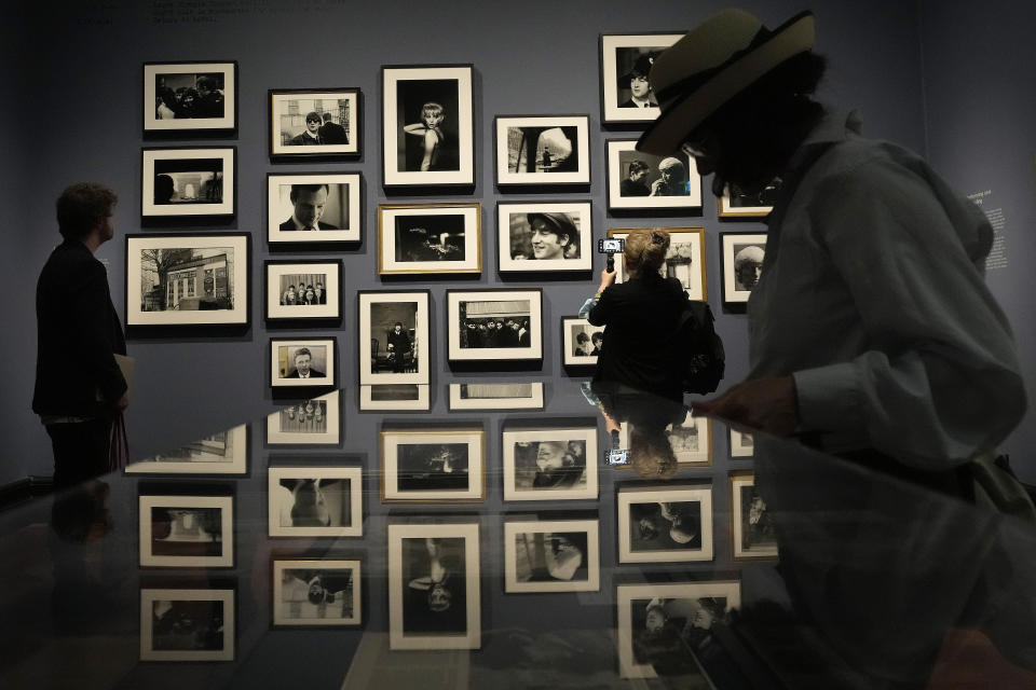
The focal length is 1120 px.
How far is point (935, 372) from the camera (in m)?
1.889
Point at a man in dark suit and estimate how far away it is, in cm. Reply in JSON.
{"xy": [78, 341], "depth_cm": 494.9}
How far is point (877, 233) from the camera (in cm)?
194.1
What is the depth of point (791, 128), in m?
2.310
